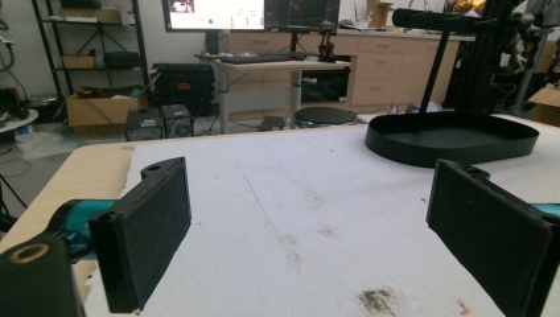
camera to point x=182, y=81 longer than camera to point x=385, y=81?
=> No
how far is point x=122, y=283 from point x=97, y=138 in real life
=> Approx. 2.55 meters
Which one is farther, camera-wise: point x=122, y=283 or point x=94, y=79?
=> Point x=94, y=79
How far are point x=20, y=87 and point x=392, y=107 from each other?
=> Approx. 3.53 meters
From where this photo was taken, how far away is point x=20, y=87?
=> Approx. 2.46 meters
